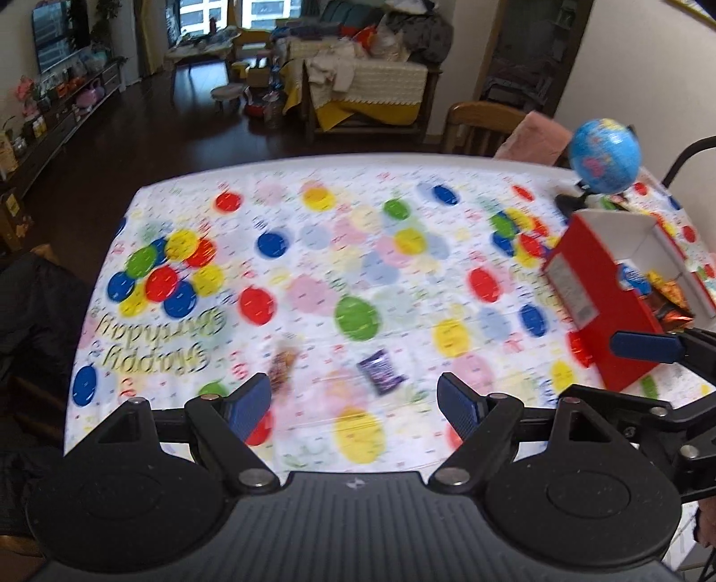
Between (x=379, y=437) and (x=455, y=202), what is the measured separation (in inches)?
14.54

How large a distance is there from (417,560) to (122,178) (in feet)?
7.535

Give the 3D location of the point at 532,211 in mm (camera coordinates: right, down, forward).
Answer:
(306, -149, 507)

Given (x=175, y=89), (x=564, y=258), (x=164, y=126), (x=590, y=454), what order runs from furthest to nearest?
(x=175, y=89) > (x=164, y=126) > (x=564, y=258) > (x=590, y=454)

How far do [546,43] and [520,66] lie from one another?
0.536m

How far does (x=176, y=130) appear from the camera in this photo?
2.035 m

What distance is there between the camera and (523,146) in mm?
838

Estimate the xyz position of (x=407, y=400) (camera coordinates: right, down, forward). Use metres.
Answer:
(0.048, 0.092, 0.292)

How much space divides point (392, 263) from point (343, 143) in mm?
1837

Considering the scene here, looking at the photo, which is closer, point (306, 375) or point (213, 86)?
point (306, 375)

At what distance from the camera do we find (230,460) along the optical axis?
0.213 ft

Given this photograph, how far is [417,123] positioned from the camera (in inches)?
76.36

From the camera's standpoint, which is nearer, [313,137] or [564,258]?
[564,258]

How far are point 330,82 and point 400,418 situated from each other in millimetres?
1839

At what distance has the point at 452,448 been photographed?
0.879 ft

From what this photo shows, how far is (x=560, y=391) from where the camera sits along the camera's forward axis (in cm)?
30.9

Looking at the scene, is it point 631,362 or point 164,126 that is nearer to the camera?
point 631,362

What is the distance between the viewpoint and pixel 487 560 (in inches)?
1.46

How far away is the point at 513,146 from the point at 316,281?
84.3cm

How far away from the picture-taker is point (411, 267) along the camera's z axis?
1.285 ft

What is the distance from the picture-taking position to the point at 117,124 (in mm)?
2131

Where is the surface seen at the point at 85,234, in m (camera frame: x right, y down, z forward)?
(-1.432, -0.340, 1.329)

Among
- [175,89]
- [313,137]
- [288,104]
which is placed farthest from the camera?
[175,89]
